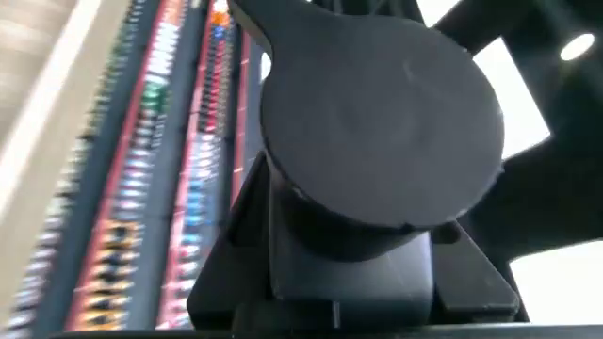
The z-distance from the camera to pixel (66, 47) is 43.5 centimetres.
